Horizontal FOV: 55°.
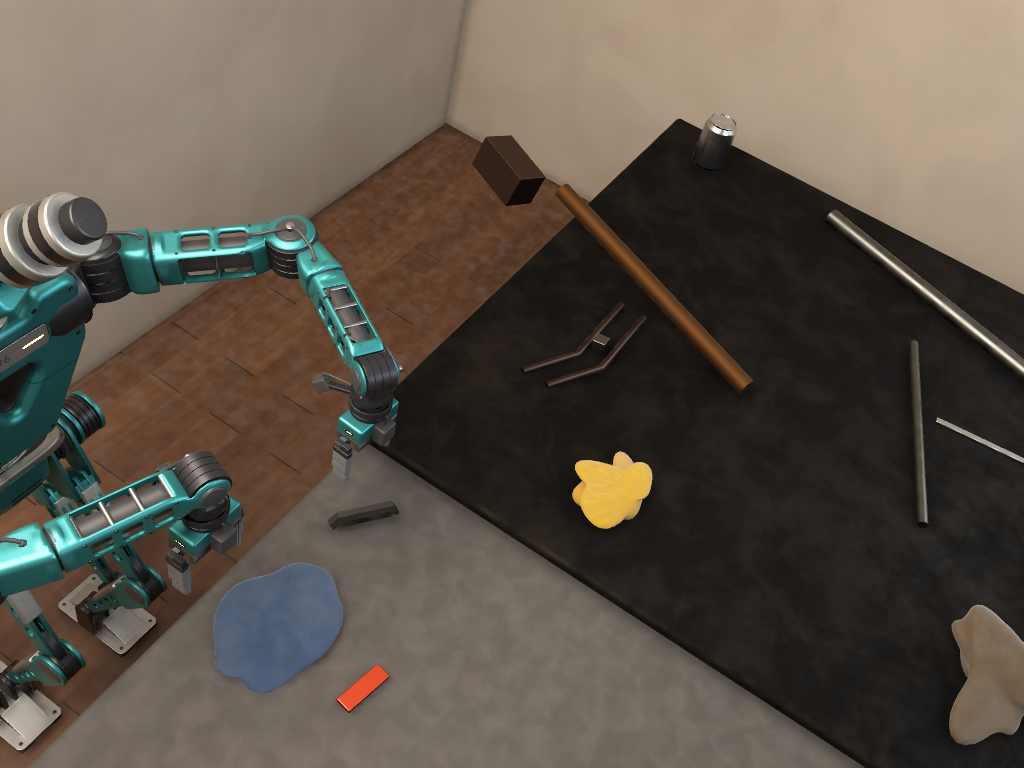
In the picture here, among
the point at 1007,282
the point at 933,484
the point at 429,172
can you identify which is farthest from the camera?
the point at 429,172

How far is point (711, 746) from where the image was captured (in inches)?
65.31

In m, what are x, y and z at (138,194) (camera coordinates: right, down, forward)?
(-0.981, -0.498, 2.580)

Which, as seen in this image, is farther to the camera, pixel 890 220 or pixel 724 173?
pixel 890 220

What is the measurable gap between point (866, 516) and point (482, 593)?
2.743ft

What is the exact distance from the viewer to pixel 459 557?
5.915 feet

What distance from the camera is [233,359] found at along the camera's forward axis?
2936 mm

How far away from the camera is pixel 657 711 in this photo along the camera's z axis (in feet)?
5.515

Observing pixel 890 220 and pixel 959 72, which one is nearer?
pixel 959 72

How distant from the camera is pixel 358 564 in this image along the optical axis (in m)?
1.752

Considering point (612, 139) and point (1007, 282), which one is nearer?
point (1007, 282)

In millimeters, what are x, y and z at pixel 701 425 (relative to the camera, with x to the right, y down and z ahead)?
(406, 89, 2106)

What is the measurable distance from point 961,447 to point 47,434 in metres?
1.897

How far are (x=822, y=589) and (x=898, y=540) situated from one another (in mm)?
239

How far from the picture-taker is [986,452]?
2.228 m

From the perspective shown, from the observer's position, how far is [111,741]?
1.472 meters

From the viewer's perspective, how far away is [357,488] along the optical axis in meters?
1.857

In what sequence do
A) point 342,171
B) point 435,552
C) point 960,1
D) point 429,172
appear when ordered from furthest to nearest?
point 429,172
point 342,171
point 960,1
point 435,552

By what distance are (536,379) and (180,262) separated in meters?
0.804

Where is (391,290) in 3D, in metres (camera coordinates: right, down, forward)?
(-0.401, -0.311, 3.265)

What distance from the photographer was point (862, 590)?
190.3 centimetres

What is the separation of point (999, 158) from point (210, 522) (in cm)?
258.4

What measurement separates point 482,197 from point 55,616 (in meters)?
2.094
